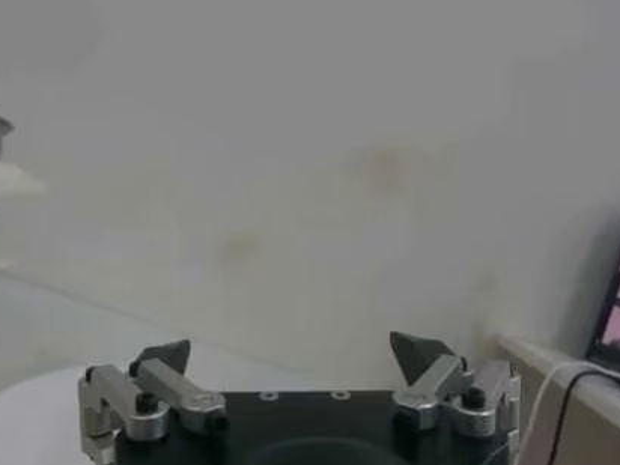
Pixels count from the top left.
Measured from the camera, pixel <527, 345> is 70.5 cm away.
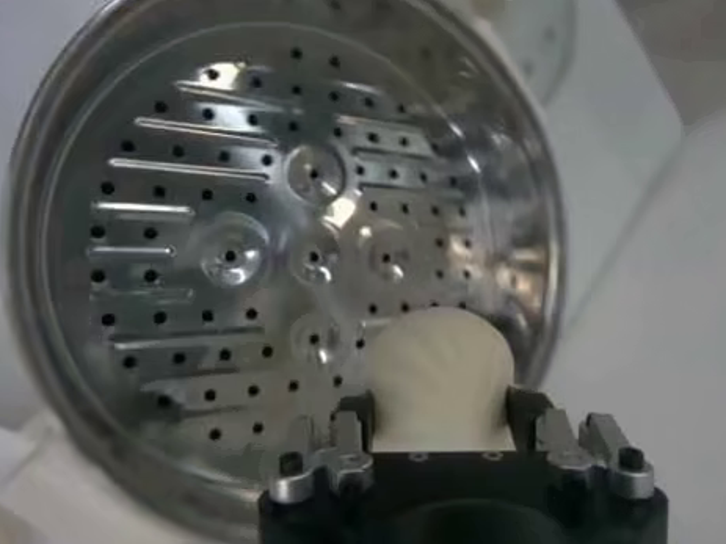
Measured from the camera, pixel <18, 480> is 22.8 cm away.
